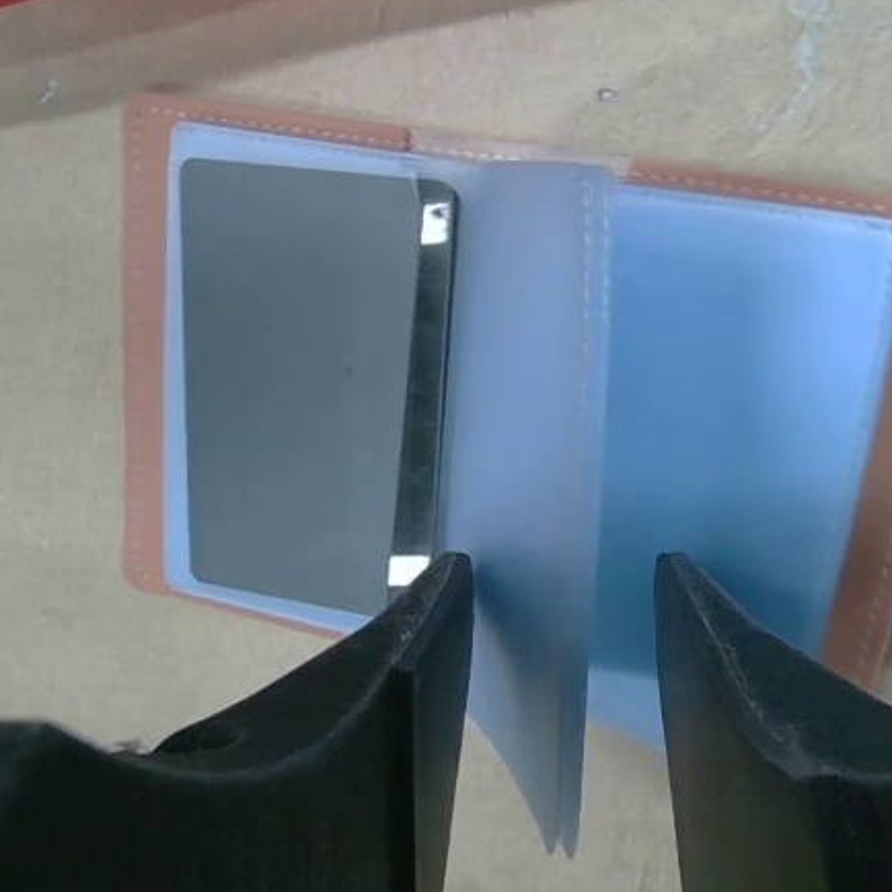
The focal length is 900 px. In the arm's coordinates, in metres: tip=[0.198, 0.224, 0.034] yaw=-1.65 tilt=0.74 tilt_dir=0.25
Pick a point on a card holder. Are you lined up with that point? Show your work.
Card holder: pixel (716, 321)
Where the gripper would land if it went straight down: (562, 572)
Offset right in the image ≈ 0.022 m
Offset up in the image ≈ 0.042 m
Image right, in the arm's axes = (cos(yaw), sin(yaw)) = (cos(-1.65), sin(-1.65)) = (-0.079, -0.997)
Image up, in the arm's axes = (-sin(yaw), cos(yaw)) = (0.997, -0.079)
Move = offset right × image right + offset up × image up = 0.022 × (-0.079, -0.997) + 0.042 × (0.997, -0.079) = (0.040, -0.025) m
Target = tip + move = (0.198, 0.224) + (0.040, -0.025) = (0.238, 0.199) m
Length of the move = √(0.040² + (-0.025)²) = 0.047 m
Lined up (within 0.02 m)? 0.047 ≥ 0.02, so no
